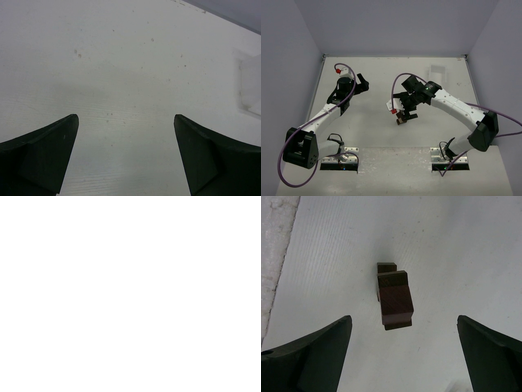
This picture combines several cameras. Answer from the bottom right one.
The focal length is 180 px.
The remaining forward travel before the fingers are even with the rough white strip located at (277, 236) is 14.1 centimetres.
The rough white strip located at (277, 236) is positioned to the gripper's left.
